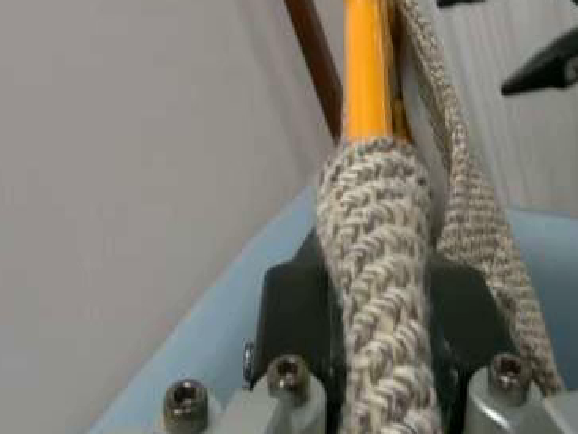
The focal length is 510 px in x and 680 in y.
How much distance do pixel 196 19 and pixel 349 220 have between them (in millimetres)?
831

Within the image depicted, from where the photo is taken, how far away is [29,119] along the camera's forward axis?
2.163 ft

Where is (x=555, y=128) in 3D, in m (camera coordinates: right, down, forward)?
(0.578, -0.143, 1.086)

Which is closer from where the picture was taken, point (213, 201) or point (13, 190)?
point (13, 190)

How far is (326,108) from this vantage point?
3.763ft

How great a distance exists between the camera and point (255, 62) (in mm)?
997

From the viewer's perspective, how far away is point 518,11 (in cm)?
103.8

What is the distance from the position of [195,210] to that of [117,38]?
0.223 m

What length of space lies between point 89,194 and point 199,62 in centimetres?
27.8

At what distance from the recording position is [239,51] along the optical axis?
3.168ft

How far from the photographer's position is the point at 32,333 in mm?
629

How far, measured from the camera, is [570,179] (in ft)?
3.622

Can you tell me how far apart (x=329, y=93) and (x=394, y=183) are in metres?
1.027

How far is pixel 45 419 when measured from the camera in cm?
63.0

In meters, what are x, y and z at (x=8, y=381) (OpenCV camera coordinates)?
(-0.328, 0.145, 0.603)

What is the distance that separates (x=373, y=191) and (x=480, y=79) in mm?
1114

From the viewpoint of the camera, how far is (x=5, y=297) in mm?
611

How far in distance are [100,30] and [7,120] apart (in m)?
0.171

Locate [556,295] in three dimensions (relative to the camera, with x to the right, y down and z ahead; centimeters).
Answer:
(35.3, 7.8, 64.9)
